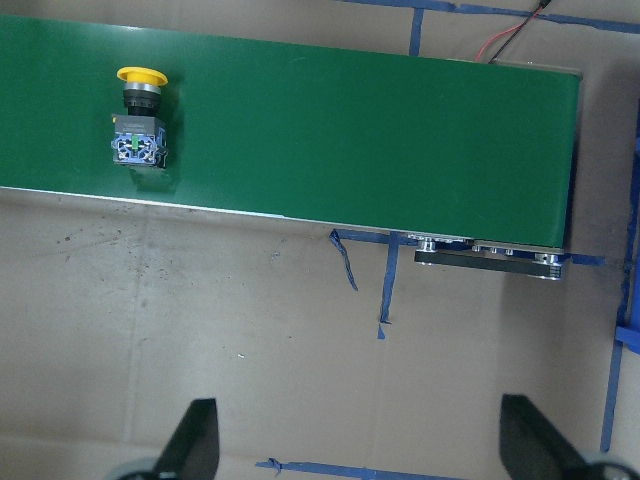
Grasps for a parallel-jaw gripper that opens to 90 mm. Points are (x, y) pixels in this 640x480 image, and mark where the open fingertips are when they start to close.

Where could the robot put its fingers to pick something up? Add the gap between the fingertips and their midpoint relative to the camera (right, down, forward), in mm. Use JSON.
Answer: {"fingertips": [[111, 121], [176, 121]], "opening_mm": 56, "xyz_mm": [-155, -98, 394]}

